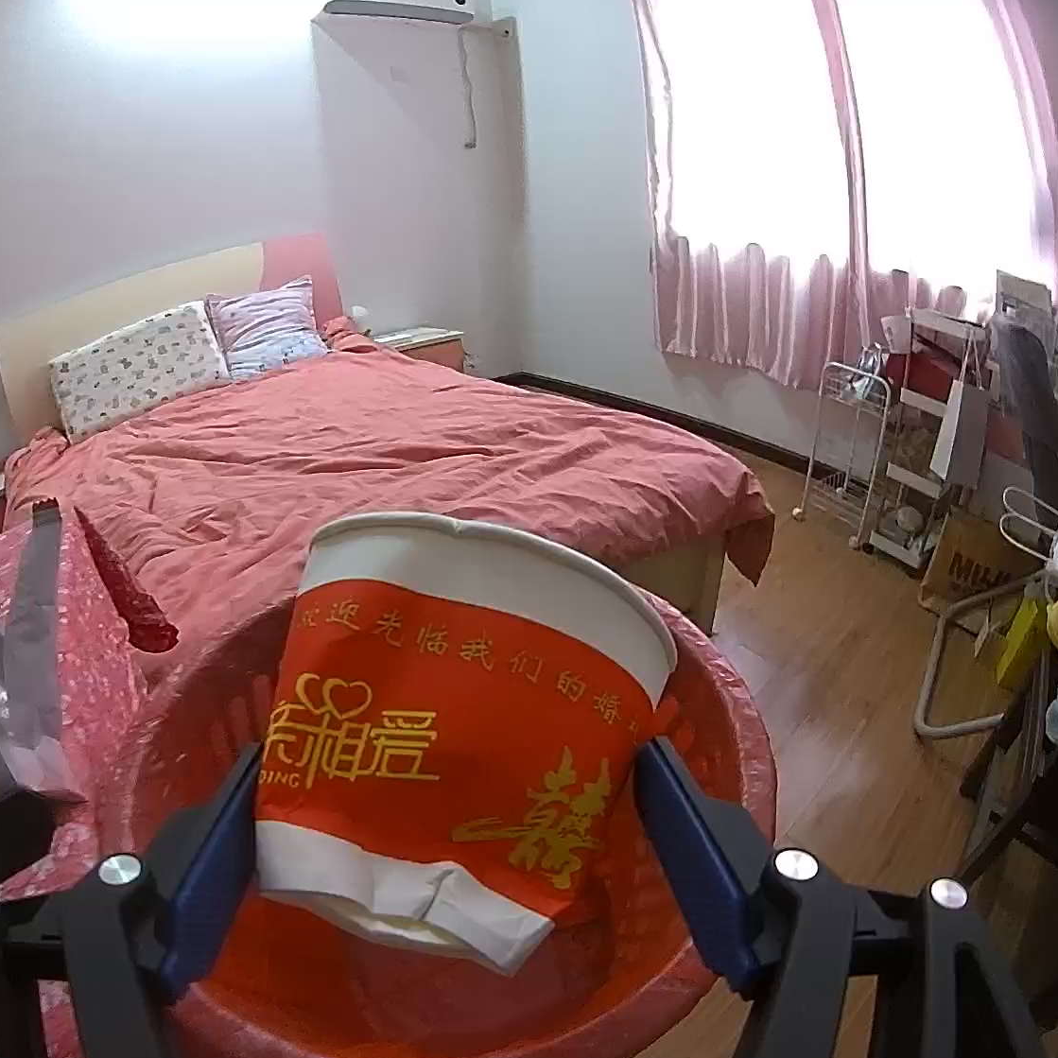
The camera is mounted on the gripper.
Is the paper cup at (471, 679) too wide for gripper fingers that max out at 50 millimetres?
=> Yes.
With respect to the picture, does the paper cup head down or up to reach the basket at (534, 1047)?
=> Down.
